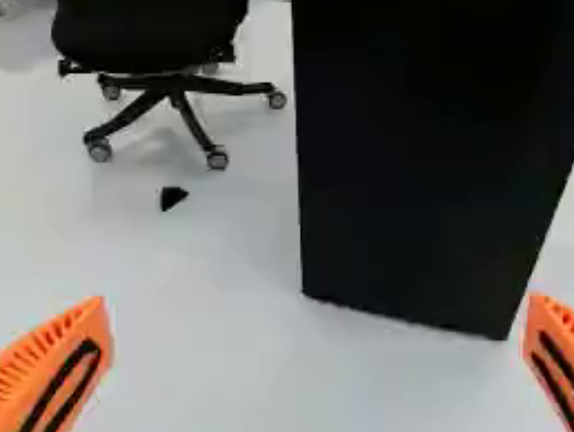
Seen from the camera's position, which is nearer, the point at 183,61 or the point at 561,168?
the point at 561,168

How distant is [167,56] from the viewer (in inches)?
50.52

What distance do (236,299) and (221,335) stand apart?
0.098 m

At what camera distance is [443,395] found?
1.031 metres

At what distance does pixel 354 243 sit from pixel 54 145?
112.7cm

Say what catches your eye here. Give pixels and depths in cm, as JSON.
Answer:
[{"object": "black fridge", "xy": [439, 136], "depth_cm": 82.8}]

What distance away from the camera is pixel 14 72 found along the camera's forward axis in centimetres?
210.4

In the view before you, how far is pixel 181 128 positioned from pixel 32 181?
1.542ft

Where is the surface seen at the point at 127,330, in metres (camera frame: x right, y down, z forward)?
(-0.342, 0.247, 1.181)

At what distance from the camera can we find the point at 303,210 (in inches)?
40.84

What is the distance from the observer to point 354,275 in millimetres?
1110

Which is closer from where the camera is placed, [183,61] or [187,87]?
[183,61]

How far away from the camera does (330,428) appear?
3.270ft

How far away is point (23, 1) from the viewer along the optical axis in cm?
267.2

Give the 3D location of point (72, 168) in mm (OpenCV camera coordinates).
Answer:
(-639, -144, 1620)

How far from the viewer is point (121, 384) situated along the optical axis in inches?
42.77

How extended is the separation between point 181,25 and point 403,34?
0.712 meters

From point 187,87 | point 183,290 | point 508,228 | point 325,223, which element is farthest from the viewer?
point 187,87
